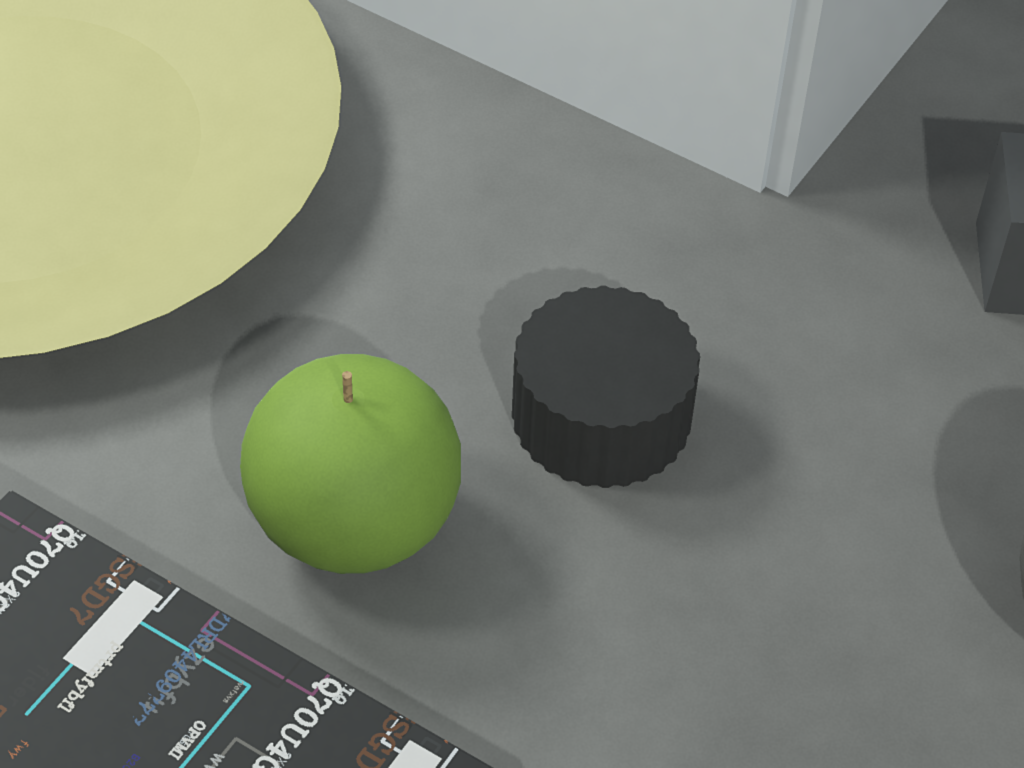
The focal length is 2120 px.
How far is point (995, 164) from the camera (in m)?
0.660
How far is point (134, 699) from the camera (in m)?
0.533
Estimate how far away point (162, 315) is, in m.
0.651
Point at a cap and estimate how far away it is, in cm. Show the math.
Pixel: (604, 386)
Edge pixels: (600, 486), (611, 288)
Apparent span = sqrt((611 - 600)^2 + (486 - 288)^2) = 198 px
True span ≈ 5.9 cm
Depth = focal length * true span / apparent span = 2120 * 5.9 / 198 = 63.2 cm
